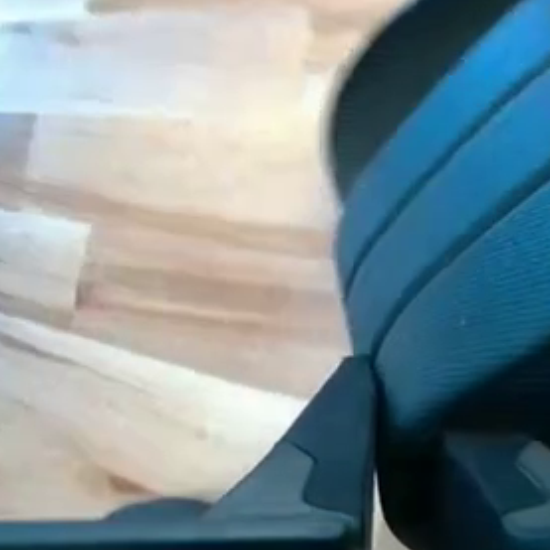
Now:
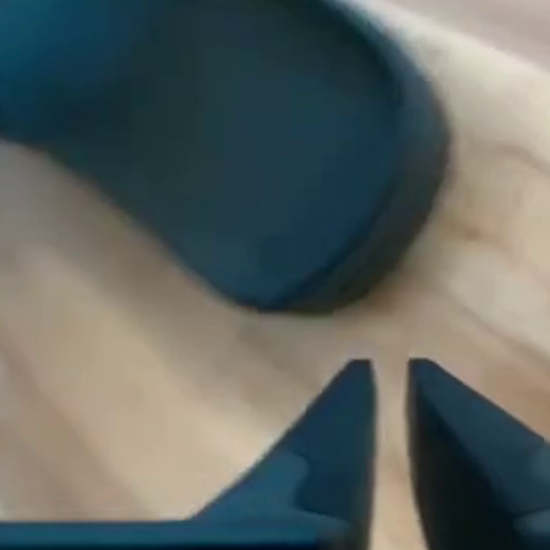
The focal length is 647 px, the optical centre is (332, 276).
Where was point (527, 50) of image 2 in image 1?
out of view
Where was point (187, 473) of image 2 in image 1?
[302, 157]
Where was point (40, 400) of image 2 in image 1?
[140, 205]
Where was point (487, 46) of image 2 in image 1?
out of view
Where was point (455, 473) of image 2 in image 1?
on the gripper
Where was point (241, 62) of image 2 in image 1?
out of view
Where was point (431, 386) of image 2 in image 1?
on the gripper
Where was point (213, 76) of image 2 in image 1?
out of view
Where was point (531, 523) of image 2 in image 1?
on the gripper
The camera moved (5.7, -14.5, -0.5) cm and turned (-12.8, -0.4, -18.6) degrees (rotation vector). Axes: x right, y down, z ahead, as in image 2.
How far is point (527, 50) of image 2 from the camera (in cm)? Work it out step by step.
Match in image 1: out of view, so can't triangulate
Estimated depth ≈ 16.1 cm
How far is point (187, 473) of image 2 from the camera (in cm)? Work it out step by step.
Match in image 1: (302, 157)
Lens distortion: small
Without the rotation = (302, 157) rotated by (12.8, 0.4, 18.6) degrees = (371, -2)
Parallax in y = -2 - 473 = -475 px
Pixels from centre = -2 - 276 = -278 px
Depth = (focal length · move down - pixels from centre · move ahead) / parallax = (647 · (-14.5) - (-278) · (-0.5)) / (-475) = (-9381.5 - 139) / (-475) = -9520.5 / (-475) = 20.0 cm
